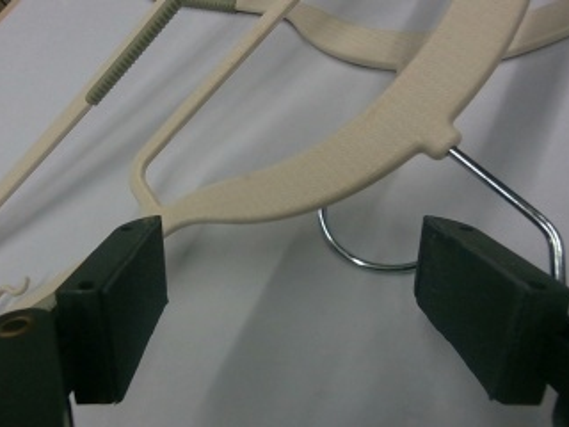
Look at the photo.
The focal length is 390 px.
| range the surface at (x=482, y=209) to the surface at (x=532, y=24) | 0.075 meters |
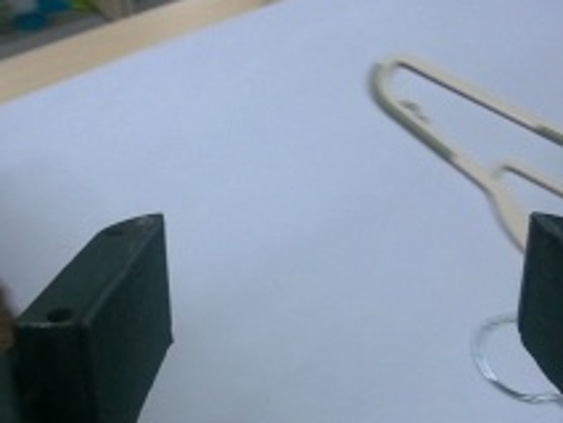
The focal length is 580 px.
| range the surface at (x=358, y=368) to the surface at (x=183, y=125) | 0.220 meters |
